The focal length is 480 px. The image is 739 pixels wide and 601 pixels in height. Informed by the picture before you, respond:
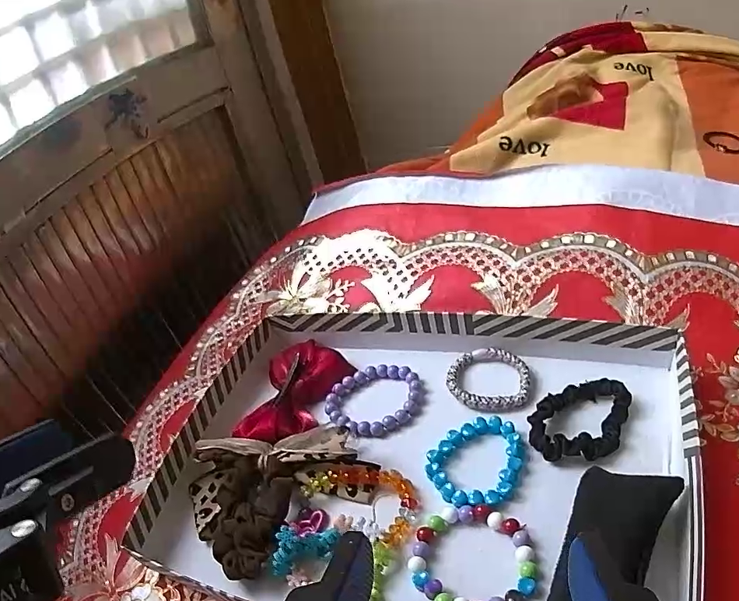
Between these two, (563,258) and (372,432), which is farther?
(563,258)

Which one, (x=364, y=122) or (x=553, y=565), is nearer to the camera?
(x=553, y=565)

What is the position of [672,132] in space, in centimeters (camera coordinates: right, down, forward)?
(29.4, -19.5, 40.7)

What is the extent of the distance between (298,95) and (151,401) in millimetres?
544

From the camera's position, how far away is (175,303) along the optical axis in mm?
620

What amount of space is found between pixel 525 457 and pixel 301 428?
152mm

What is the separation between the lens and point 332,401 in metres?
0.340

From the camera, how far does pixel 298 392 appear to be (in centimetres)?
34.7

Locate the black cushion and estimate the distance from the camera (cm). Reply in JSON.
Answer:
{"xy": [620, 508], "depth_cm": 18.6}

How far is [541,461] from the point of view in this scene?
0.837 feet

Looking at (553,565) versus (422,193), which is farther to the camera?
(422,193)

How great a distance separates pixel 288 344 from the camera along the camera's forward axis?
16.17 inches

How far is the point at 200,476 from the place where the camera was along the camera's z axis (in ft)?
1.008

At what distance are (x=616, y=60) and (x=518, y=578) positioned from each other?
63.1 centimetres

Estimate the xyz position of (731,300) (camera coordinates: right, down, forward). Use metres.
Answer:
(0.279, -0.017, 0.301)

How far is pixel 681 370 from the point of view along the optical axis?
0.807 feet

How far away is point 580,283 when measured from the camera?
35.6cm

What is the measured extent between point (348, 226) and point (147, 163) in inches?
11.48
